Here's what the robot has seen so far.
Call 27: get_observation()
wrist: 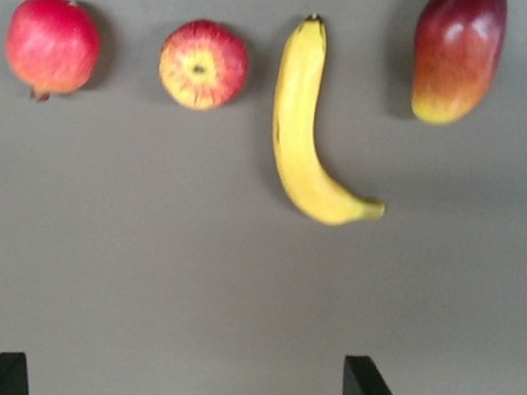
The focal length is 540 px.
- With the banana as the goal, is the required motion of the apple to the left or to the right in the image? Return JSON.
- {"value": "right"}
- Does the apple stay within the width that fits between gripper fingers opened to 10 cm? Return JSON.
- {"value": true}
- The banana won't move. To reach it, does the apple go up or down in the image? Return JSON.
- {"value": "down"}
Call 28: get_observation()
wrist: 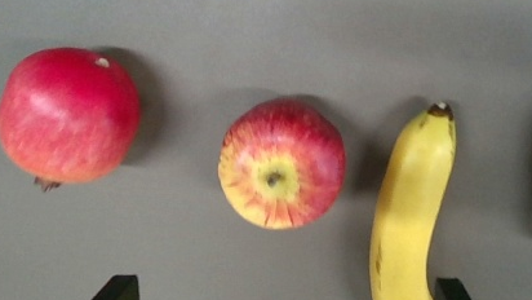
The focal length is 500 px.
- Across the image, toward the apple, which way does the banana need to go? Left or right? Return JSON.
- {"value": "left"}
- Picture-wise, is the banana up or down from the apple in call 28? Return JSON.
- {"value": "down"}
